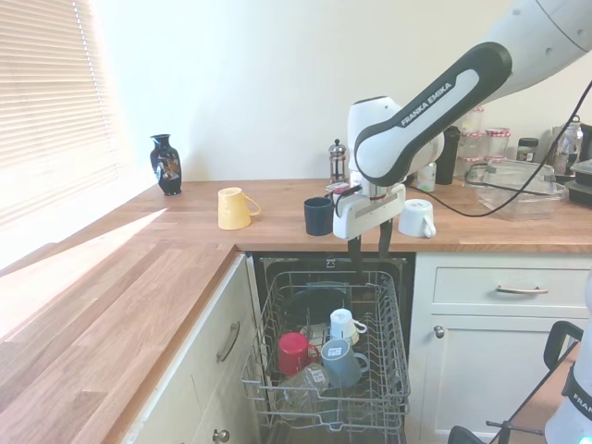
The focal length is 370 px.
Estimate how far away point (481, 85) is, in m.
0.470
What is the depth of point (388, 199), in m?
0.783
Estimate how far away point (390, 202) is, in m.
0.788
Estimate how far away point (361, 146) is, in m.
0.592
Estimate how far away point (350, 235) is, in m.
0.723
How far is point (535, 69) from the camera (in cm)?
46.1
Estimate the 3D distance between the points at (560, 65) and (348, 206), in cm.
37.3
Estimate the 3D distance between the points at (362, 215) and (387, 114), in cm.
19.6
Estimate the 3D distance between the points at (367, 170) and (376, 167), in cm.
1.7
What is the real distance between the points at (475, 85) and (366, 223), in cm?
34.0
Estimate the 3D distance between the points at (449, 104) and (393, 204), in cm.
32.3
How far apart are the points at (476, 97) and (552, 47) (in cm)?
9.5
